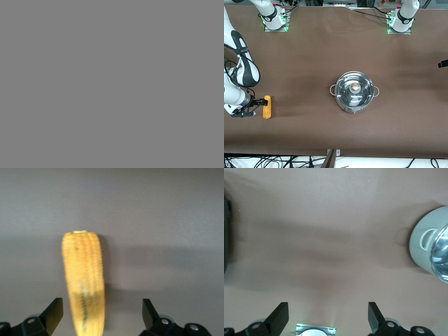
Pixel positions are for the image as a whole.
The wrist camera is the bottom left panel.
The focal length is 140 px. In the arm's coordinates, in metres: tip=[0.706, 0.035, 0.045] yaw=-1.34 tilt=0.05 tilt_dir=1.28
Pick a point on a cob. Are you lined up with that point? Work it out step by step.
Cob: pixel (84, 288)
Spot straight below the gripper: (104, 299)
Gap right in the picture: about -0.020 m
Gap up in the picture: about 0.019 m
Picture right, in the arm's axes = (cos(yaw), sin(yaw)) = (cos(-1.34), sin(-1.34)) = (0.229, -0.973)
Picture up, in the arm's axes = (-sin(yaw), cos(yaw)) = (0.973, 0.229)
Move = gap right * picture right + gap up * picture up = -0.020 * (0.229, -0.973) + 0.019 * (0.973, 0.229) = (0.014, 0.024) m
New position = tip + move = (0.706, 0.035) + (0.014, 0.024) = (0.720, 0.059) m
Length of the move = sqrt(0.014^2 + 0.024^2) = 0.028 m
Lined up (within 0.02 m)? 0.028 >= 0.02, so no
